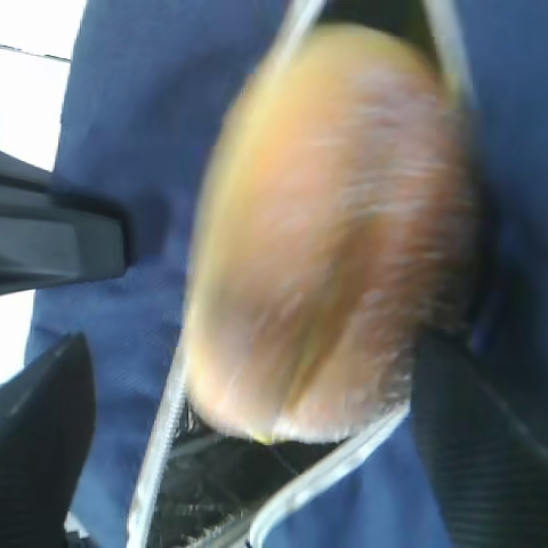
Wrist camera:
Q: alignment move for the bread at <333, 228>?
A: right by 16 mm and up by 33 mm
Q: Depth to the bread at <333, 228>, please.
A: approximately 108 mm
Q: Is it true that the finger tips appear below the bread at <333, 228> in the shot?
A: yes
